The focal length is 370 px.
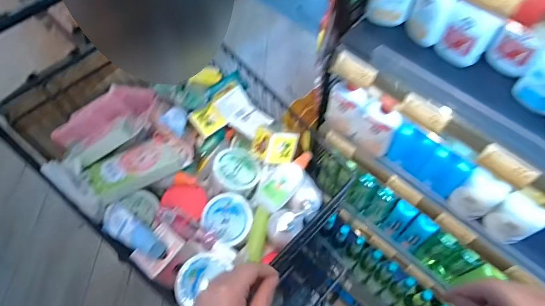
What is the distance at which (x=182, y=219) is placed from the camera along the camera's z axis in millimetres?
654

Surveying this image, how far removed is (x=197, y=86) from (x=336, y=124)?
12.86 inches

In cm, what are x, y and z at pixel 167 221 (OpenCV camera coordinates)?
(-18.2, 11.8, 64.0)

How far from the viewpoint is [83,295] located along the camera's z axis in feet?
4.72

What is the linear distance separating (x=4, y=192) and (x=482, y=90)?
193.6 centimetres

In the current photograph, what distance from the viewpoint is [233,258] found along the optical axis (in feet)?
2.05

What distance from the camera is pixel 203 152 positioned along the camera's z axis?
2.580ft

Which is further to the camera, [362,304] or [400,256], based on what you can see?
[362,304]

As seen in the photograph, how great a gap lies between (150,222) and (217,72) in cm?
36.7

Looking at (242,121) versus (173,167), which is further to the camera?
(242,121)

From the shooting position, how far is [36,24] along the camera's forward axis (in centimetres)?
235.7

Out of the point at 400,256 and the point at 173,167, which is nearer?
the point at 173,167

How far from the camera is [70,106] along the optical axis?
74.4 centimetres

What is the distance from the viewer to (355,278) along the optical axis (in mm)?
1174

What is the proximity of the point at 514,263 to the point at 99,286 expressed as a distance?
1.41 metres

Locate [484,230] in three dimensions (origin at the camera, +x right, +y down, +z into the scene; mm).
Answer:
(368, 135, 639)

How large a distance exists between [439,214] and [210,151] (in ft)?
1.54

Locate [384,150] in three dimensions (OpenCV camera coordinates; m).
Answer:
(0.211, -0.005, 0.694)

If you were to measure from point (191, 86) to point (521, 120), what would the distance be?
626 mm

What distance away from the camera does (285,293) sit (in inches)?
53.62

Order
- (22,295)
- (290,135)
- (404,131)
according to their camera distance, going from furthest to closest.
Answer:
(22,295) → (290,135) → (404,131)

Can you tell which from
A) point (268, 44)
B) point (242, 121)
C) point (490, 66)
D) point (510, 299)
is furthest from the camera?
point (268, 44)

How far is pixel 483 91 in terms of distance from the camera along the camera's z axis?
56.2cm
